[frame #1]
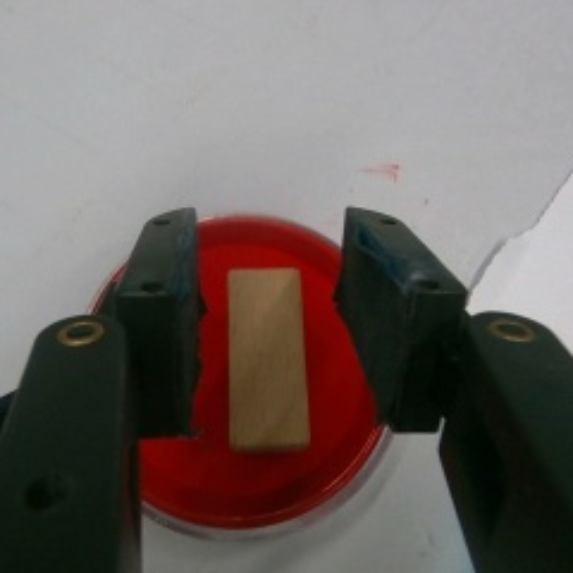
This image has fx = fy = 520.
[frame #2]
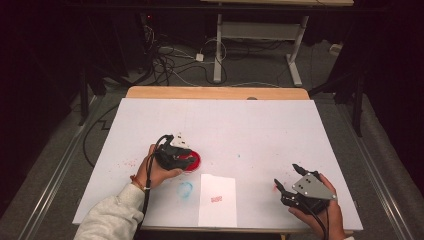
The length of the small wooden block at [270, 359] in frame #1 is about 36 mm.
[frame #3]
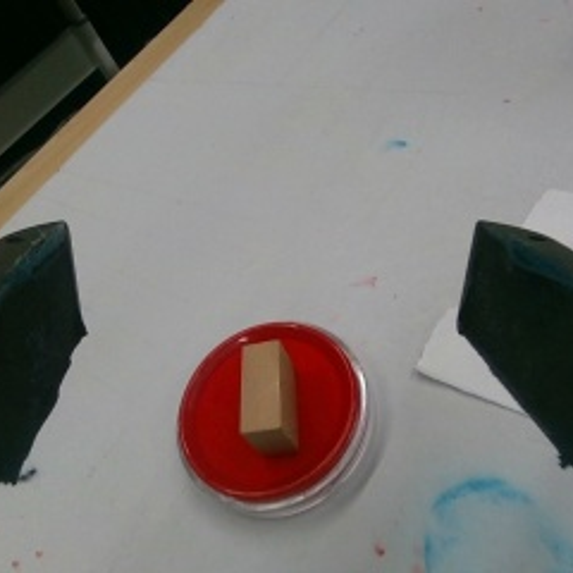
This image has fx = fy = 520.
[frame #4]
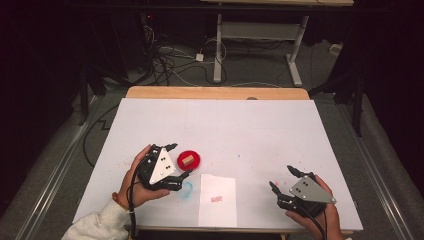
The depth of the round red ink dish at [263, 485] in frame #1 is 115 mm.
